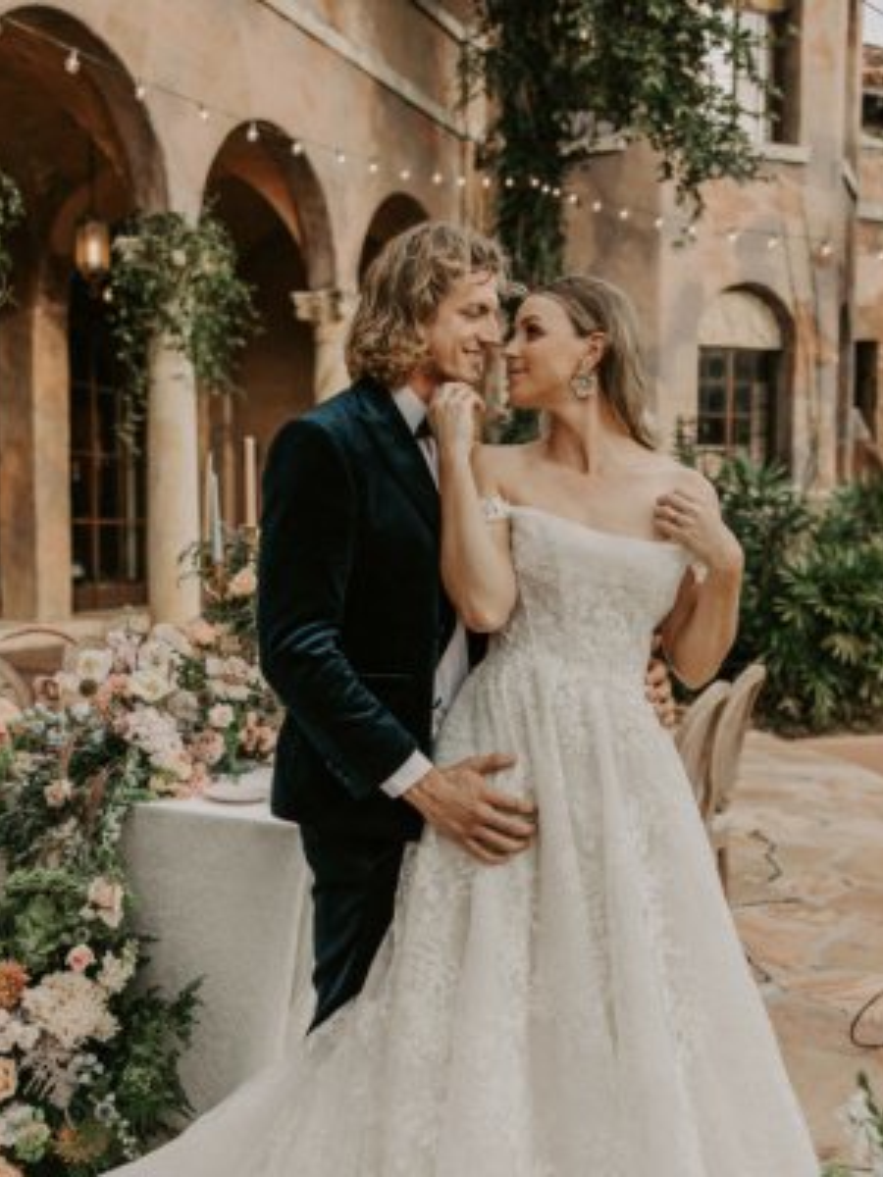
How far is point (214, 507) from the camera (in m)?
3.91
